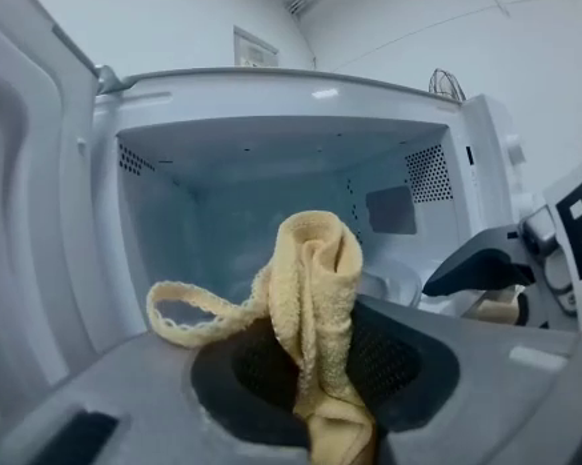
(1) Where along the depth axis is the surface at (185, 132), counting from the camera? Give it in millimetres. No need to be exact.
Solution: 110
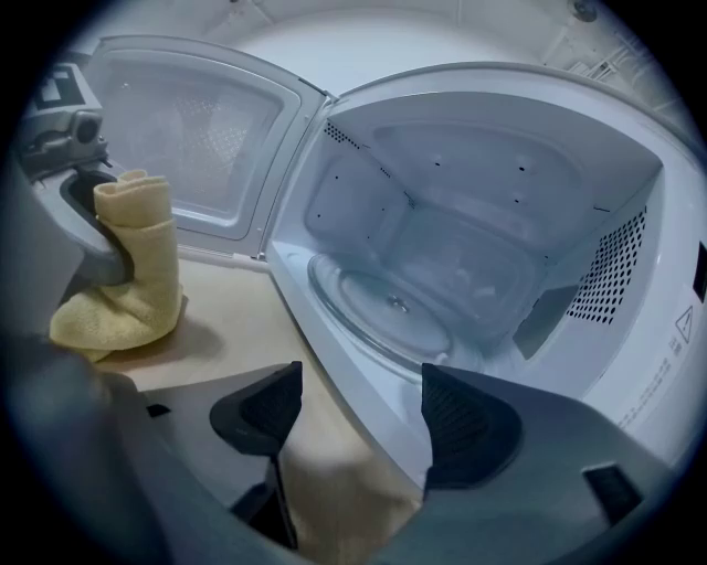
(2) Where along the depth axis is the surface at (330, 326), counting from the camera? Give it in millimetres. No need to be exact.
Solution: 120
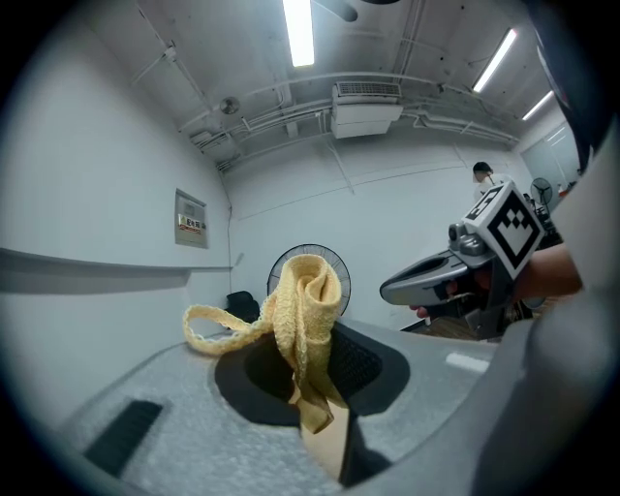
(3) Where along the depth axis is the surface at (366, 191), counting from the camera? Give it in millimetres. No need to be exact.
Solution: 1860
